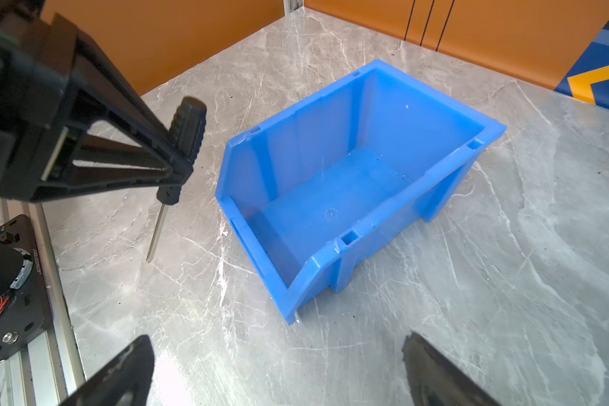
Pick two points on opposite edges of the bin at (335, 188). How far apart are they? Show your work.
Physical size ≈ 24.6 cm
Edge pixels: (241, 244), (455, 100)
Apparent size = √((455 − 241)² + (244 − 100)²) = 258 px
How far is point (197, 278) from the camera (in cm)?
29.8
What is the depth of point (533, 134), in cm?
34.7
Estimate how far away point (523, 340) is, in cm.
22.6
